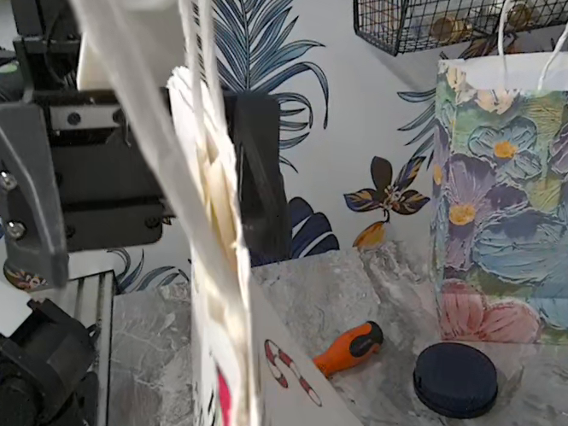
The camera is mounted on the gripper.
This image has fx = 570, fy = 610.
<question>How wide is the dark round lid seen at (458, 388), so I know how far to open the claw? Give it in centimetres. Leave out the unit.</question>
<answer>8.1</answer>
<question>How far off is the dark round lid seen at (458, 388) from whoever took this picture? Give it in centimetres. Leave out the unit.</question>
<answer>56.7</answer>
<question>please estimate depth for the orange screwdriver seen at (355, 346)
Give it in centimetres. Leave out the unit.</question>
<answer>62.5</answer>
